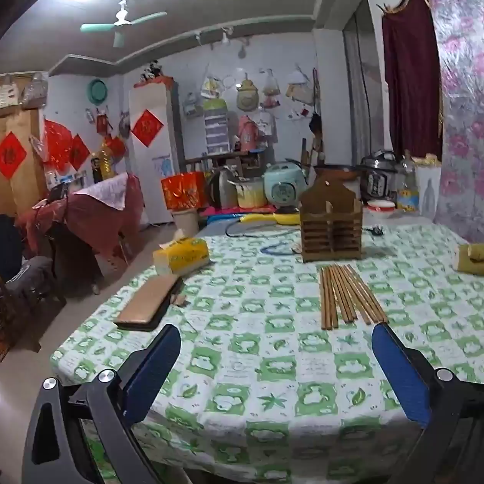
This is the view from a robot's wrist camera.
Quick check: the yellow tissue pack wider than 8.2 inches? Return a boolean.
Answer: false
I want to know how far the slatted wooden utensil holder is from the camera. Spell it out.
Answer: twenty inches
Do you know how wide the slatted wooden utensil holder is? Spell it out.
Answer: six inches
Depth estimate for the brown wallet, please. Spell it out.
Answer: fourteen inches
